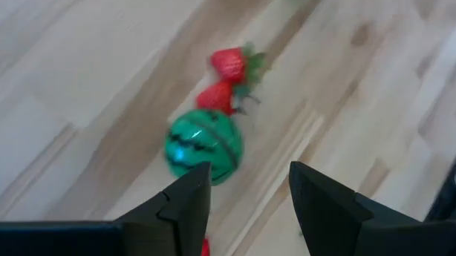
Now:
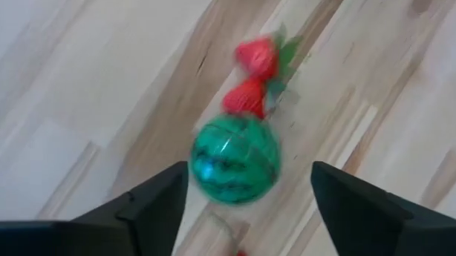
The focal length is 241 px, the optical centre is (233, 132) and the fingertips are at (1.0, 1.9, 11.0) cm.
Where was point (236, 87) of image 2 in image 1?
[209, 88]
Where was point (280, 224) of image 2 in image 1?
[238, 211]
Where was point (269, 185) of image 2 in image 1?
[231, 171]
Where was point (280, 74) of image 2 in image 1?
[246, 81]
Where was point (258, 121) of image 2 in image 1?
[226, 117]
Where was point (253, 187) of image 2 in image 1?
[217, 170]
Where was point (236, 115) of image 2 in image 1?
[208, 110]
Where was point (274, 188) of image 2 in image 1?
[235, 175]
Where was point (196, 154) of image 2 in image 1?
[170, 140]
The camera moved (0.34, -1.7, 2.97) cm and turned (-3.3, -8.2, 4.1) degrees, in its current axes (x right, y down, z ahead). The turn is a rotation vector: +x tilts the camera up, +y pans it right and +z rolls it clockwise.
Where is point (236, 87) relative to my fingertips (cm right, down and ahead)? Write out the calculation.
Same point in image 1: (209, 88)
Lens distortion: small
Corrected for the turn = (209, 88) rotated by (3.3, 8.2, -4.1) degrees = (240, 74)
Disparity in y = 74 - 87 = -13 px
Pixels from centre = 74 - 132 = -58 px
Depth = (focal length * move down - pixels from centre * move ahead) / disparity = (241 * (-1.7) - (-58) * 2.97) / (-13) = (-409.7 - (-172.26)) / (-13) = -237.44 / (-13) = 18.3 cm
Right of the camera = (x - centre x) * depth / focal length = (236 - 233) * 18.3 / 241 = 0.2 cm
Down from the camera = (y - centre y) * depth / focal length = (87 - 132) * 18.3 / 241 = -3.4 cm
Offset = (right, down, depth) - fingertips = (0.2, -3.4, 18.3) - (1.0, 1.9, 11.0) = (-0.8, -5.3, 7.3) cm
Between the fingers? no
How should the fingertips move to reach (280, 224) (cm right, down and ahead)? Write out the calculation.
Same point in image 1: (238, 211)
Lens distortion: small
Corrected for the turn = (238, 211) rotated by (3.3, 8.2, -4.1) degrees = (278, 195)
Disparity in y = 195 - 224 = -29 px
Pixels from centre = 195 - 132 = 63 px
Depth = (focal length * move down - pixels from centre * move ahead) / disparity = (241 * (-1.7) - 63 * 2.97) / (-29) = (-409.7 - 187.11) / (-29) = -596.81 / (-29) = 20.6 cm
Right of the camera = (x - centre x) * depth / focal length = (280 - 233) * 20.6 / 241 = 4.0 cm
Down from the camera = (y - centre y) * depth / focal length = (224 - 132) * 20.6 / 241 = 7.9 cm
Offset = (right, down, depth) - fingertips = (4.0, 7.9, 20.6) - (1.0, 1.9, 11.0) = (3.0, 6.0, 9.6) cm
Between the fingers? no
